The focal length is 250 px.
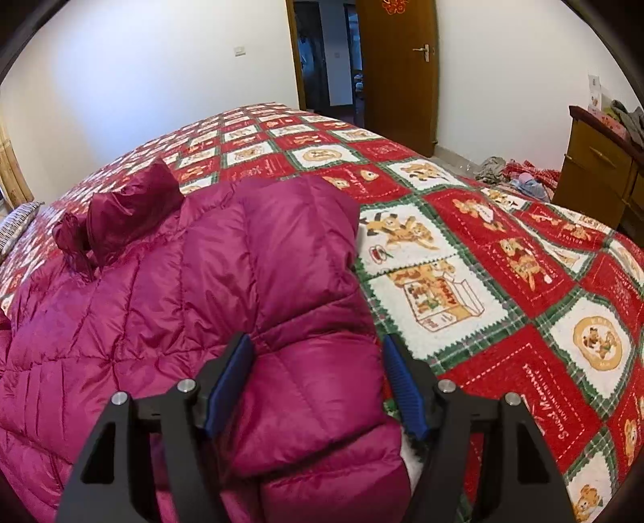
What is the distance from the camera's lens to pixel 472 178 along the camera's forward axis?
1.390 meters

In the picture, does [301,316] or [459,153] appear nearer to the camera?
[301,316]

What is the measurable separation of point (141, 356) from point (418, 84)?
7.568 feet

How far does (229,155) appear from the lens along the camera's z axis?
37.9 centimetres

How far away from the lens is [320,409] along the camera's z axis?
0.274ft

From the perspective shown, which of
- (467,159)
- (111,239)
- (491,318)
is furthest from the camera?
(467,159)

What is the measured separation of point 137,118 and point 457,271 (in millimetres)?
2309

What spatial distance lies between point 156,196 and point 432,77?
2114mm

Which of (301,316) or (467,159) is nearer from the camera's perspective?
(301,316)

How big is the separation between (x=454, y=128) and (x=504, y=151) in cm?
50.8

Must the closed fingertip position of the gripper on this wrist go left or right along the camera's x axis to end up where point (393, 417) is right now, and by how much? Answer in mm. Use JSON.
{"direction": "right", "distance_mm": 33}

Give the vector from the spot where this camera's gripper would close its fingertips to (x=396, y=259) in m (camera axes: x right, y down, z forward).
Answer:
(0.055, -0.047, 0.034)

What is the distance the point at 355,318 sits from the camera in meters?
0.114

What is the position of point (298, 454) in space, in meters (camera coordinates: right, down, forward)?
(-0.006, 0.066, 0.074)

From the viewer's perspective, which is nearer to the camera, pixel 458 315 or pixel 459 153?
pixel 458 315

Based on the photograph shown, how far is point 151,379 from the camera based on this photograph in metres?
0.100

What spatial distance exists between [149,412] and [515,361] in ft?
0.575

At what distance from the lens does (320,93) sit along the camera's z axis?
10.350 ft

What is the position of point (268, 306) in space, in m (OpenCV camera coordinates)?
(-0.023, 0.016, 0.119)

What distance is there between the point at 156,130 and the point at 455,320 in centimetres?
227.8

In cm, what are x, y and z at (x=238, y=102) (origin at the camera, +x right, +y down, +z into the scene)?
(-64.3, -144.7, 163.1)

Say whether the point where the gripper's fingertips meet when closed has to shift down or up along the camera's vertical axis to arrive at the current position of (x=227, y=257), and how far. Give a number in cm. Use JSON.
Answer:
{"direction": "up", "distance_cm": 4.6}

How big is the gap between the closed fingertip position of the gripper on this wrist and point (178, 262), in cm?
10.2

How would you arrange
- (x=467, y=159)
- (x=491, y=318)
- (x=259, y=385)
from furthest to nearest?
(x=467, y=159) → (x=491, y=318) → (x=259, y=385)

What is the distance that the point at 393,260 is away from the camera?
6.42 inches

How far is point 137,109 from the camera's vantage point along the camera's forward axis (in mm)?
1254

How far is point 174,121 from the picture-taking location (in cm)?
149.7
